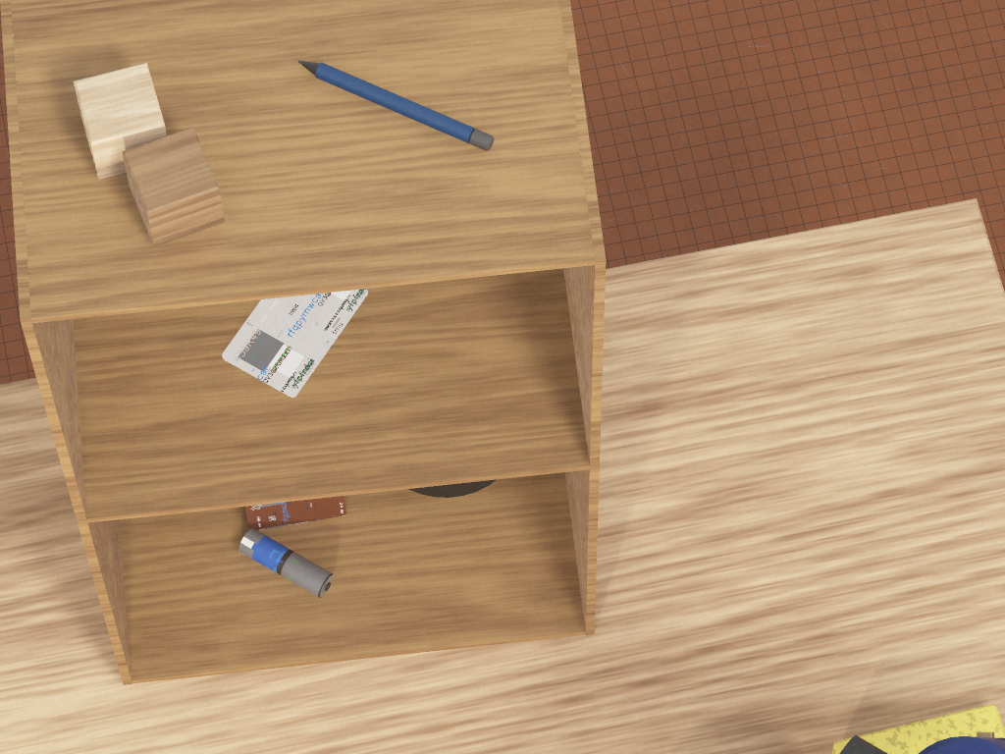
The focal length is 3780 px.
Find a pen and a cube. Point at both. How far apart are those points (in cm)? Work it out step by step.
Pen: pixel (399, 105), depth: about 206.4 cm
Cube: pixel (119, 115), depth: about 202.6 cm
Gap in the image plane: about 15.0 cm
Depth gap = 206.4 - 202.6 = 3.8 cm
Straight-line distance = sqrt(gap in the image plane^2 + depth gap^2) = sqrt(15.0^2 + 3.8^2) = 15.5 cm
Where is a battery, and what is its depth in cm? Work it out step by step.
Position in the image: (286, 563)
Edge pixels: (243, 538), (328, 587)
Span in the image = sqrt((328 - 243)^2 + (587 - 538)^2) = 98 px
True span: about 6.7 cm
Depth = focal length * true span / span in the image = 3780 * 6.7 / 98 = 258.4 cm
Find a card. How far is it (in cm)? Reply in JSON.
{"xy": [291, 337], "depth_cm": 231.4}
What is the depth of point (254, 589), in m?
2.534
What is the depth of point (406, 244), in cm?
203.7
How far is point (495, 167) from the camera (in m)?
2.057
